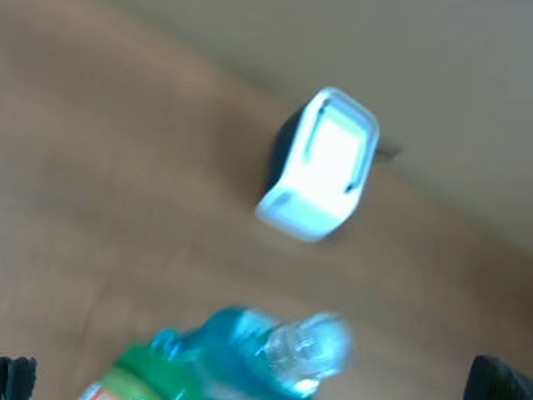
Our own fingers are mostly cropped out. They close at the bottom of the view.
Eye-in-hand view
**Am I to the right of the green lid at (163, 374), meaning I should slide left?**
Yes

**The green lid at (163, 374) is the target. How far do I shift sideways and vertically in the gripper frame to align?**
0.052 m to the left, 0.143 m down

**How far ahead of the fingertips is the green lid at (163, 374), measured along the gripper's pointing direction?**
Approx. 0.146 m

